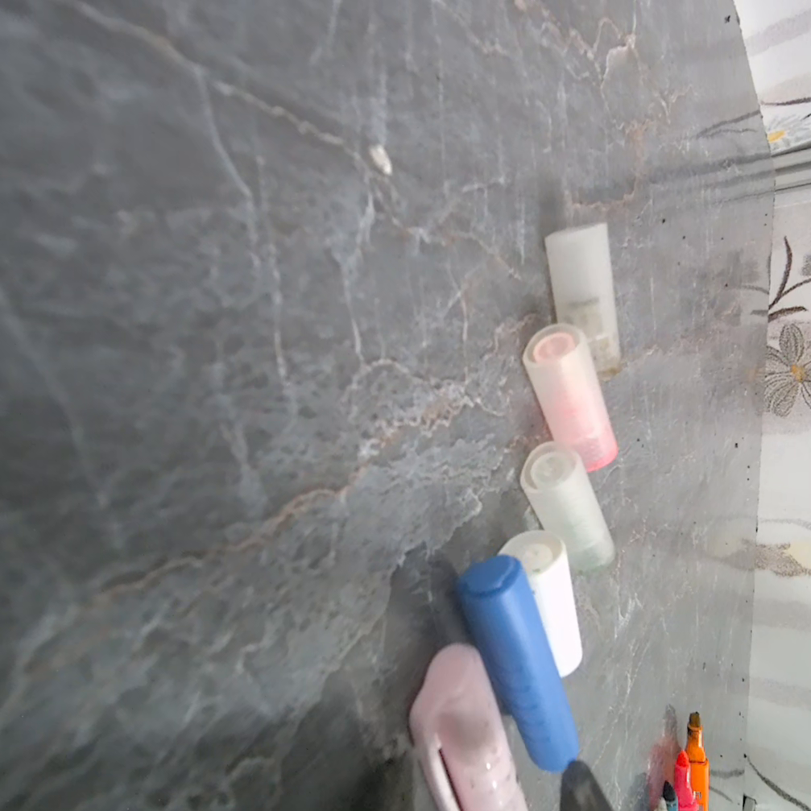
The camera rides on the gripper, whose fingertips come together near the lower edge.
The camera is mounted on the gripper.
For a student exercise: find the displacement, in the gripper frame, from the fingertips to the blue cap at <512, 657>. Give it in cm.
0.8 cm right, then 1.1 cm up, then 1.7 cm forward
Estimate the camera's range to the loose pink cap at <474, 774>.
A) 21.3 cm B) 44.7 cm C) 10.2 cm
C
